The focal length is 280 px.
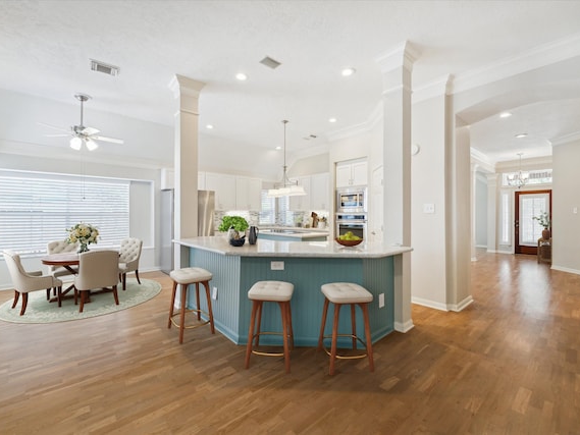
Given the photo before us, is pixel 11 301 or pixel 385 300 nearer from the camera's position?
pixel 385 300

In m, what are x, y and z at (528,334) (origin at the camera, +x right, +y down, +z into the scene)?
(2.56, 1.26, 3.10)

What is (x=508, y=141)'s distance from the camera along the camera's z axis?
677cm

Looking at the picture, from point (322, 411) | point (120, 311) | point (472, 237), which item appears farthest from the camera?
point (472, 237)

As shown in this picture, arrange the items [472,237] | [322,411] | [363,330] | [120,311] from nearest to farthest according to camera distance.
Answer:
[322,411] → [363,330] → [120,311] → [472,237]

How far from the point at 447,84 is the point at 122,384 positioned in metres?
4.75

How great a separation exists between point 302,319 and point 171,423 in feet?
4.57

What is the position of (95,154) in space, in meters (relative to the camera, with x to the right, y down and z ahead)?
(-3.86, -1.25, 5.48)

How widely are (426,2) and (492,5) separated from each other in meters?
0.58

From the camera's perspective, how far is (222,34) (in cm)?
279

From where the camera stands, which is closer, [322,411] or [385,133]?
[322,411]

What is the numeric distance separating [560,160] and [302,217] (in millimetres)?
6010

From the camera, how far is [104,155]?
18.2 feet

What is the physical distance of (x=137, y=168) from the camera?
6.04 metres

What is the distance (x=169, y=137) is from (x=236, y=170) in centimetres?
208

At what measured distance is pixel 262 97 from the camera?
432 cm

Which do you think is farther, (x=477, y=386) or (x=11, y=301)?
(x=11, y=301)

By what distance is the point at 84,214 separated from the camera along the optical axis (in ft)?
18.6

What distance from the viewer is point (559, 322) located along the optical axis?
11.3ft

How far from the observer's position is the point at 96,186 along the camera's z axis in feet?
19.0

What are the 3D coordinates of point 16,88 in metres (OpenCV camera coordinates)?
(-3.84, -1.82, 3.86)

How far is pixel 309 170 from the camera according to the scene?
24.8 feet

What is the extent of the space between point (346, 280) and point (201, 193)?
13.7ft
